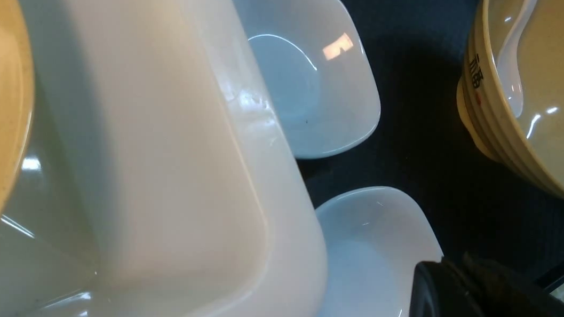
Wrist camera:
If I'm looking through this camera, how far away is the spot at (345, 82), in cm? 34.7 cm
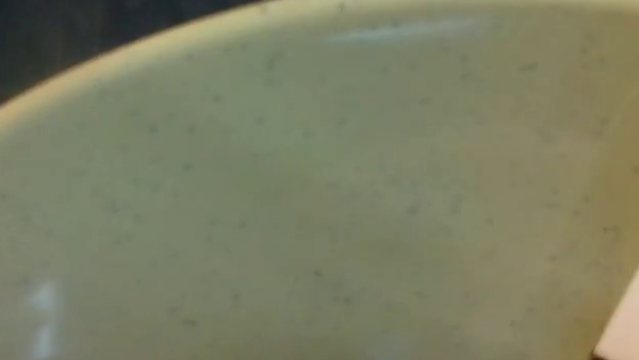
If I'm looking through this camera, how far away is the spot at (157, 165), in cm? 11.4 cm
